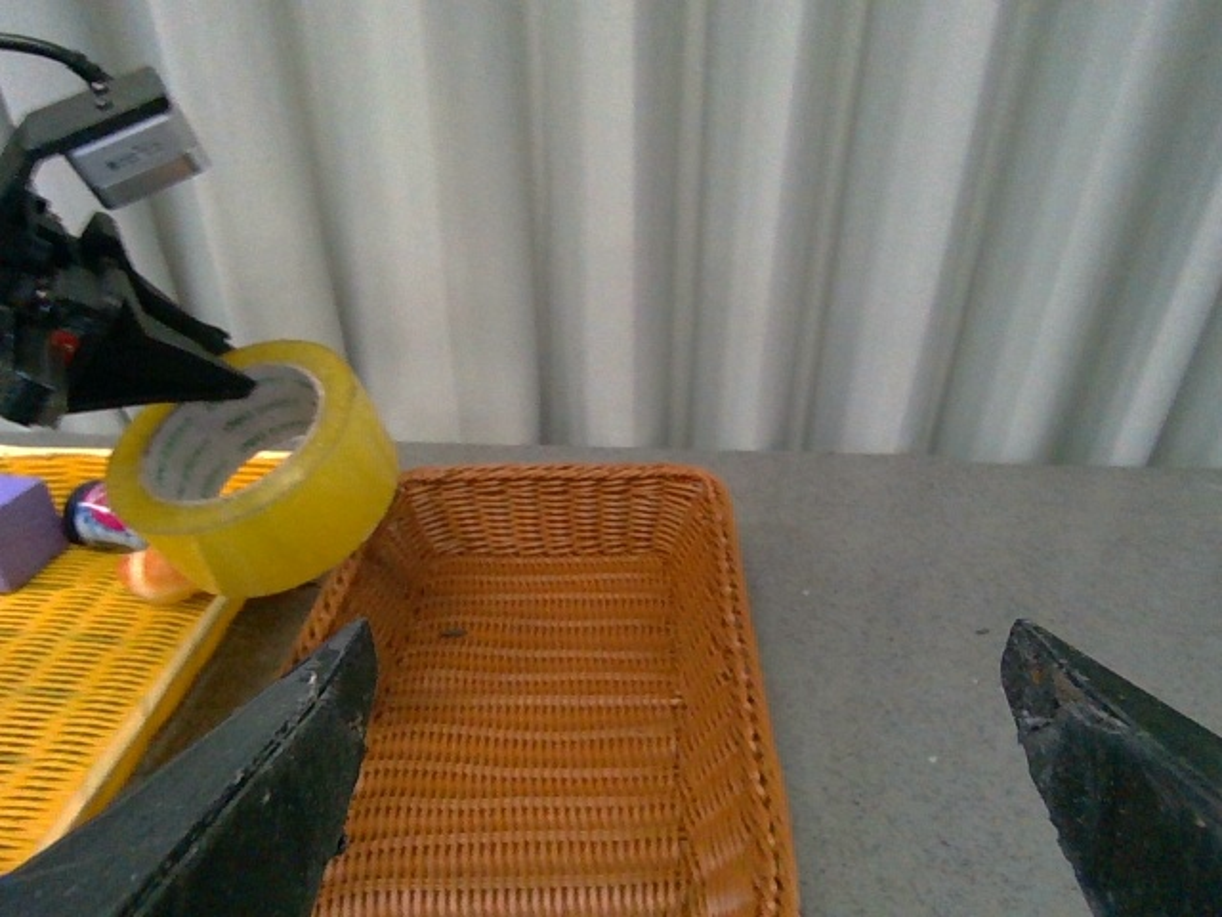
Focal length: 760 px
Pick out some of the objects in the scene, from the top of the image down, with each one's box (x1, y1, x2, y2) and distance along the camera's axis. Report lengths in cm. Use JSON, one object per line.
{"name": "orange plastic object", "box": [0, 447, 241, 873], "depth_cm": 46.5}
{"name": "brown basket", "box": [294, 466, 798, 917], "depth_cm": 42.6}
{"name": "purple block", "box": [0, 476, 67, 592], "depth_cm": 53.6}
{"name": "orange plastic object", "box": [116, 548, 199, 604], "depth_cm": 49.1}

